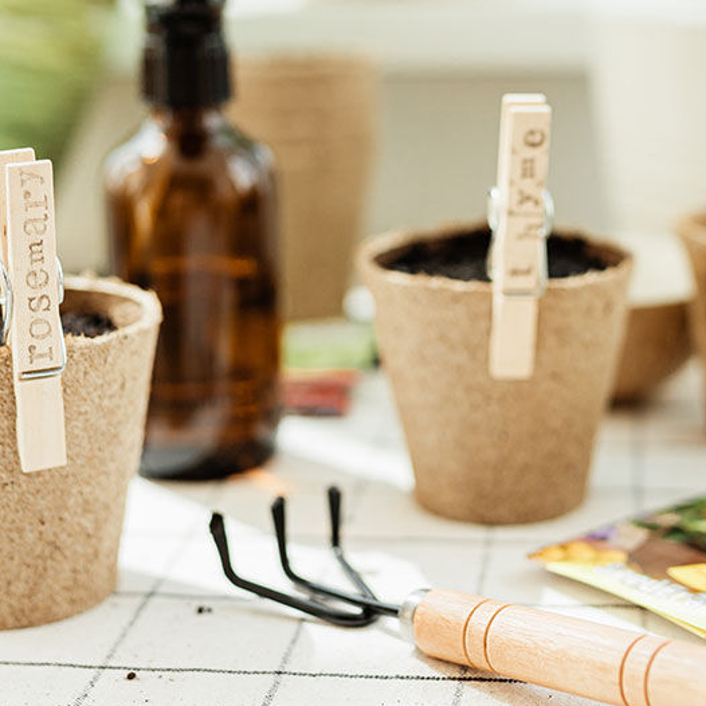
please estimate depth for the wooden clothespin plant marker near [31, 301]
(Unit: millimeters) Tell me briefly.
Depth: 457 mm.
